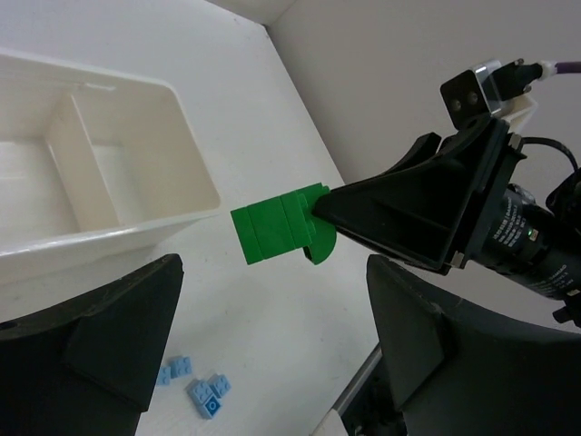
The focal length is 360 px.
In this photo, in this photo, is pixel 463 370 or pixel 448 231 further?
pixel 448 231

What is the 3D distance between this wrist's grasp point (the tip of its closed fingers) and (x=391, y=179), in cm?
10.2

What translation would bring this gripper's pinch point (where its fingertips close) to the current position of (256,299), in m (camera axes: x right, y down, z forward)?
(-0.039, 0.078, 0.290)

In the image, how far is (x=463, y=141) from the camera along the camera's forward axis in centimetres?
21.1

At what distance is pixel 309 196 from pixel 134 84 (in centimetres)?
21.0

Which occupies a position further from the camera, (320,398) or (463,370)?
(320,398)

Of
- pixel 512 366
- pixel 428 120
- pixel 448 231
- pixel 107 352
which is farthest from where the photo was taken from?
pixel 428 120

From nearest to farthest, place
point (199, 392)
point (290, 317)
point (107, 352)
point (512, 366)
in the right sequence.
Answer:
1. point (512, 366)
2. point (107, 352)
3. point (199, 392)
4. point (290, 317)

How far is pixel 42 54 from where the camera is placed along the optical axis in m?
0.357

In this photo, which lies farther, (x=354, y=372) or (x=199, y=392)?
(x=354, y=372)

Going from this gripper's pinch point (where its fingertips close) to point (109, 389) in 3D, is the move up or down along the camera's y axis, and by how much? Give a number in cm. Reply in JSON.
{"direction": "down", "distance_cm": 2.6}

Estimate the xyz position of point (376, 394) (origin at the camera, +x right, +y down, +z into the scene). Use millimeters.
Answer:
(122, 250, 515)

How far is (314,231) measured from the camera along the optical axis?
0.205m

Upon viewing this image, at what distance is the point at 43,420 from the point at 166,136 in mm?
315

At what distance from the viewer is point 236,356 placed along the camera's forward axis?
0.383 meters

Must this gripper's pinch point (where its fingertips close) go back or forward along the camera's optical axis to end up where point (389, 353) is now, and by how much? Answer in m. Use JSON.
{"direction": "back", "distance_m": 0.032}

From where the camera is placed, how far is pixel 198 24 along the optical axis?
0.598 metres

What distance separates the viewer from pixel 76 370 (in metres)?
0.075

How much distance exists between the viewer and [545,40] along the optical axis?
58.3 centimetres

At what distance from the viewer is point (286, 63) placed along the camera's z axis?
0.837 m

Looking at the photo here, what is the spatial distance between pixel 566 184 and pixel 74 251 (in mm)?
332

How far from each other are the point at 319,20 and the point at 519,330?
0.849 m

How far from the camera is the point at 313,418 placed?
429mm

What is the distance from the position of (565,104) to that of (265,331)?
0.608 metres

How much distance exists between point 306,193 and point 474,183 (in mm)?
99

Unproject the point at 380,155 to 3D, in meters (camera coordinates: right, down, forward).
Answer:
(0.189, -0.144, 0.759)

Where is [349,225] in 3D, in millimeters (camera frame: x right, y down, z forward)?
(34, 2, 212)
